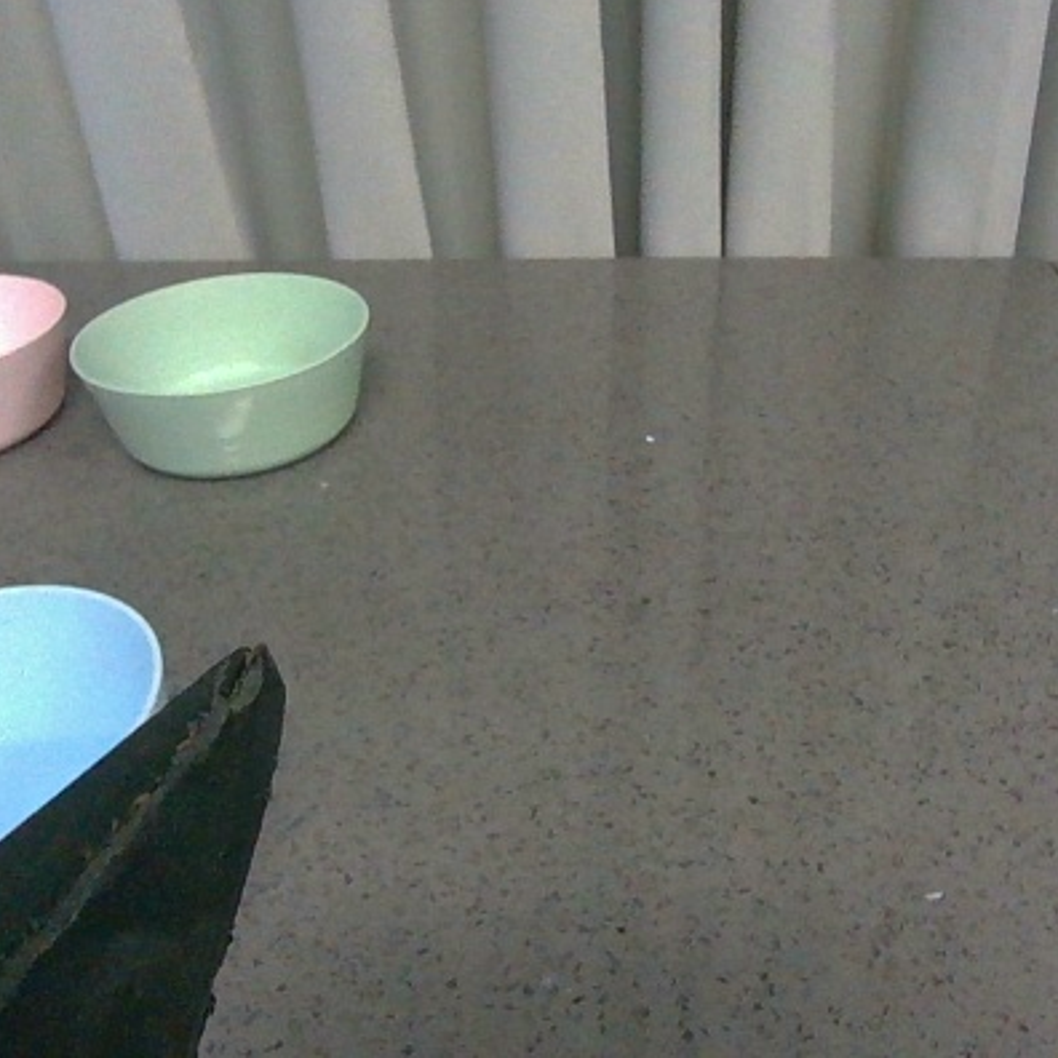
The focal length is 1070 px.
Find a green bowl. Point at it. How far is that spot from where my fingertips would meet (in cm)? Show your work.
Where the fingertips would meet: pixel (677, 668), depth ≈ 10.0 cm
Green bowl: pixel (161, 351), depth ≈ 47.1 cm
Ahead = object depth - fingertip depth = 47.1 - 10.0 = 37.1 cm
Right of the fingertips ≈ -20.0 cm
Down from the fingertips ≈ -5.7 cm
Distance = sqrt(ahead^2 + right^2 + down^2) = sqrt(37.1^2 + (-20.0)^2 + (-5.7)^2) = 42.5 cm
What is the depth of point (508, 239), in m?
0.636
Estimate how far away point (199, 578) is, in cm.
36.8
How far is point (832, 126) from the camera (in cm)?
60.1
